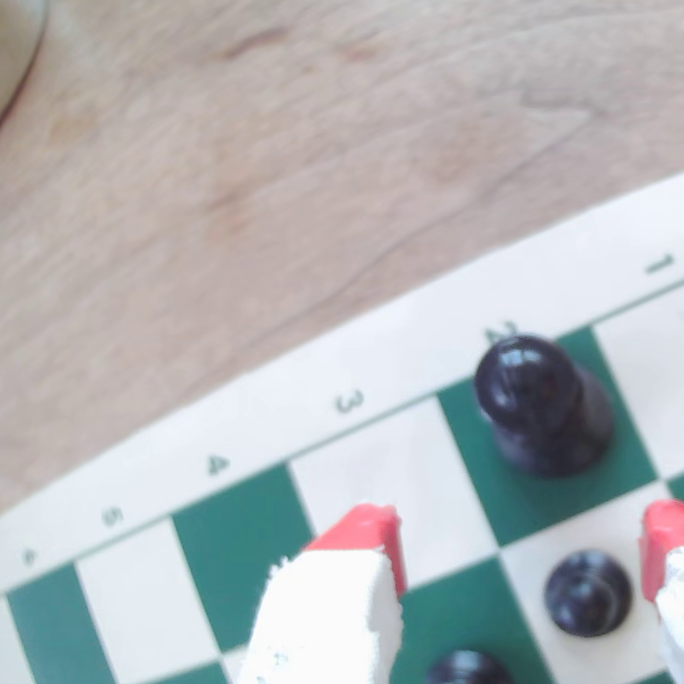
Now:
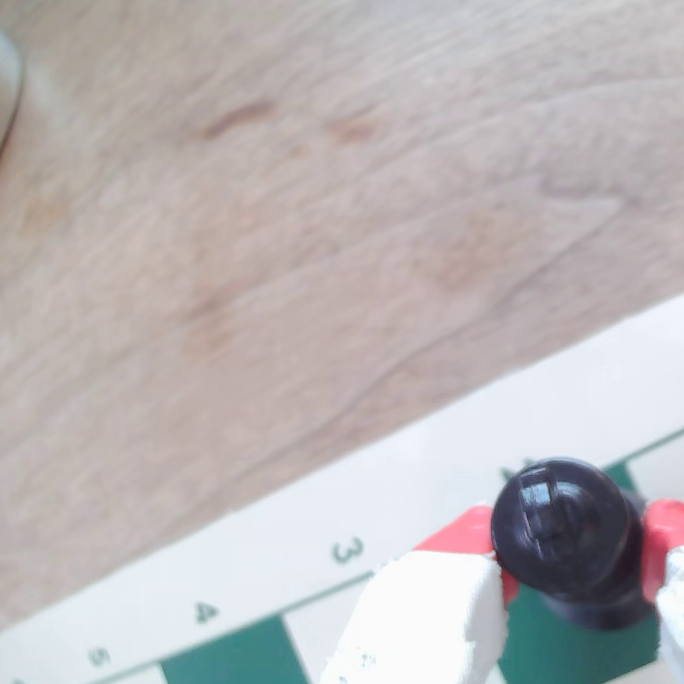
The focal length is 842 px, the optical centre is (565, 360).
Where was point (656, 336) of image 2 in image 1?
[618, 222]
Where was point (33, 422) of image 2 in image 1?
[57, 310]
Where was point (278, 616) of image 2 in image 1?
[285, 463]
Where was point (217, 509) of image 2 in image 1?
[231, 373]
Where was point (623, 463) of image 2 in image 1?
[590, 326]
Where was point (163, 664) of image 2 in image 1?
[174, 517]
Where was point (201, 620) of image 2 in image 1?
[213, 471]
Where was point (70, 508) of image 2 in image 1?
[90, 384]
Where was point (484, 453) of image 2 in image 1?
[470, 316]
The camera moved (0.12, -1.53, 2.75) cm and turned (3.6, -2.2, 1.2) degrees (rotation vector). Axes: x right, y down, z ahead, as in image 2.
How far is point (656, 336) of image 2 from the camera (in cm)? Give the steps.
Same point in image 1: (618, 222)
Lens distortion: small
Corrected for the turn = (618, 222) rotated by (-3.6, 2.2, -1.2) degrees = (648, 274)
Shift in y = 274 - 336 = -62 px
Pixels from centre = 274 - 360 = -86 px
Depth = (focal length * move down - pixels from centre * move ahead) / shift = (842 * (-1.53) - (-86) * 2.75) / (-62) = (-1288.26 - (-236.5)) / (-62) = -1051.76 / (-62) = 17.0 cm
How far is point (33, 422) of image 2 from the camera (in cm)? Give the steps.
Same point in image 1: (57, 310)
Lens distortion: too large to triangulate
Estimated depth: about 17.6 cm
